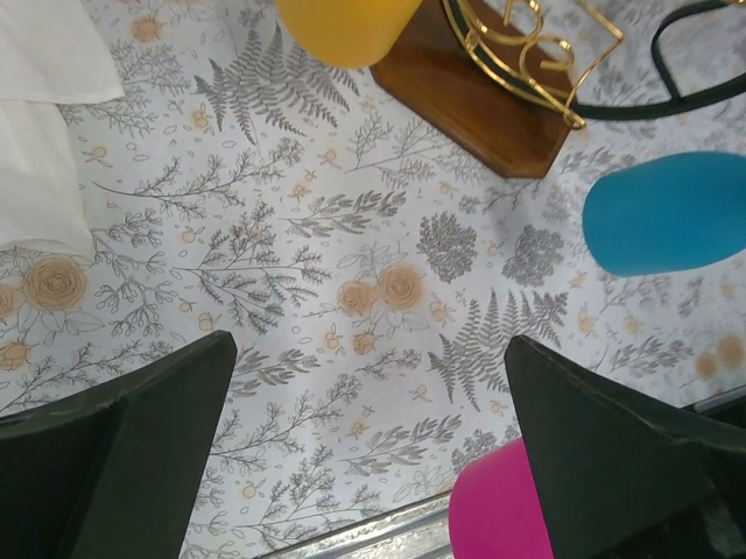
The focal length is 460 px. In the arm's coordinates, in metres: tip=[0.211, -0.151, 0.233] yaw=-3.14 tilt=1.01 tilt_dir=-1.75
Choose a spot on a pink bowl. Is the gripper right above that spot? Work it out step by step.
Pink bowl: at (495, 518)
Where the gripper would land: (290, 337)
Gap right in the picture ~ 0.060 m
Gap up in the picture ~ -0.070 m
Picture right, in the arm's axes = (cos(yaw), sin(yaw)) = (cos(-3.14), sin(-3.14)) = (-1.000, -0.002)
Picture up, in the arm's axes = (-sin(yaw), cos(yaw)) = (0.002, -1.000)
Move = gap right * picture right + gap up * picture up = 0.060 * (-1.000, -0.002) + (-0.070) * (0.002, -1.000) = (-0.060, 0.070) m
Target = tip + move = (0.211, -0.151) + (-0.060, 0.070) = (0.151, -0.081) m
Distance to move = sqrt((-0.060)**2 + 0.070**2) = 0.092 m
Lined up (within 0.02 m)? 0.092 >= 0.02, so no
